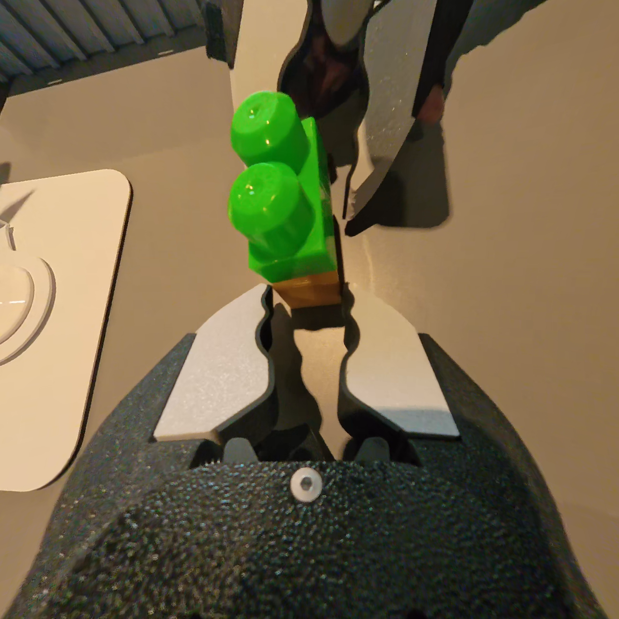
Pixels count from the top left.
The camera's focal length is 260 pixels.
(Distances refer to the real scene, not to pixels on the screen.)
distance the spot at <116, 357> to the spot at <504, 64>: 13 inches
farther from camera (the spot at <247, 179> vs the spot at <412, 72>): The spot at <412, 72>
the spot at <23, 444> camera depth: 6 inches
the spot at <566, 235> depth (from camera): 6 inches
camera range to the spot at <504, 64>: 7 inches
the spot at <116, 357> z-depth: 7 inches
